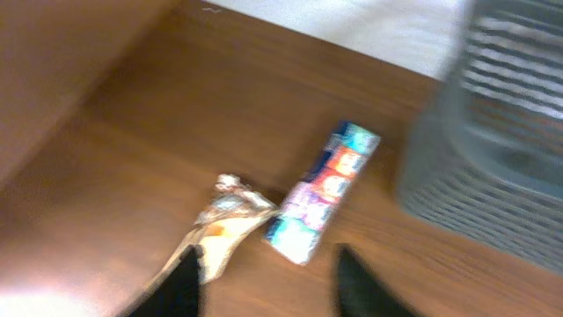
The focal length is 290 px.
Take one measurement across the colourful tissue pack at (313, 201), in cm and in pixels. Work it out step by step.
True span ≈ 26.4 cm
Endpoints: (282, 254), (358, 126)
Apparent span = √((358 - 282)² + (254 - 126)²) = 149 px
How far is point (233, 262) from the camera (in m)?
0.477
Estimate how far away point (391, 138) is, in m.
0.589
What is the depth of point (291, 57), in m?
0.674
